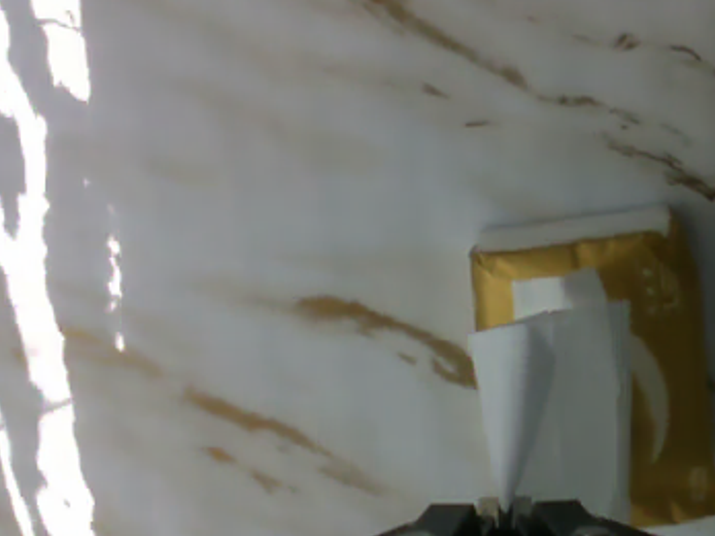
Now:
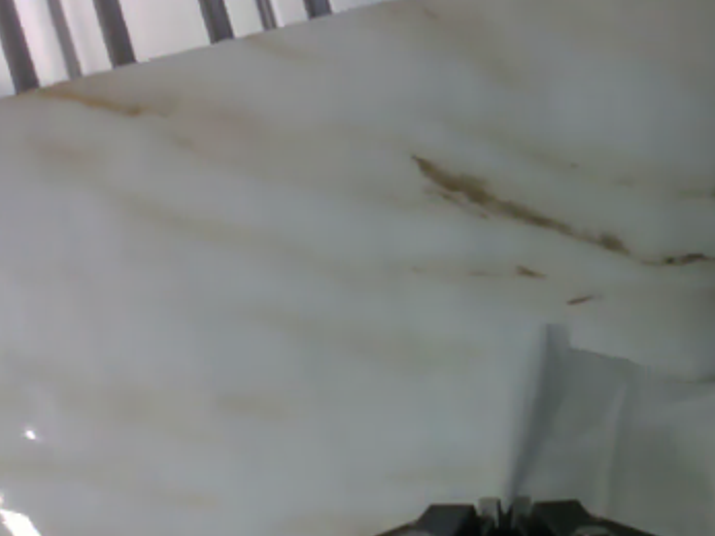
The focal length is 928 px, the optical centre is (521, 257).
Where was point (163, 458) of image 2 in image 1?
[94, 205]
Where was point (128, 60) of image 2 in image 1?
out of view
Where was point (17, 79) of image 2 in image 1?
out of view
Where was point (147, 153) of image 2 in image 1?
out of view
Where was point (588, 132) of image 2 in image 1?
out of view
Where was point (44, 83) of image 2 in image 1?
out of view
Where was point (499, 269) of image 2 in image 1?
[407, 83]
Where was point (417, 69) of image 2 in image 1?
out of view
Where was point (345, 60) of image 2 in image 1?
out of view
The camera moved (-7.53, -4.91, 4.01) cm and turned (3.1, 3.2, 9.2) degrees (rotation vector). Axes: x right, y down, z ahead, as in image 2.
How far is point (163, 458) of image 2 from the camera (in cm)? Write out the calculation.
Match in image 1: (94, 205)
Lens distortion: small
With the camera's turn undone = (94, 205) rotated by (-3.1, -3.2, -9.2) degrees = (31, 329)
Disparity in x = 31 - 163 = -132 px
Pixels from centre = 31 - 521 = -490 px
Depth = (focal length * move right - pixels from centre * move ahead) / disparity = (928 * (-7.53) - (-490) * 4.01) / (-132) = (-6987.84 - (-1964.9)) / (-132) = -5022.94 / (-132) = 38.1 cm
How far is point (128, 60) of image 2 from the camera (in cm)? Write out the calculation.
Match in image 1: out of view, so can't triangulate
Estimated depth ≈ 36.4 cm
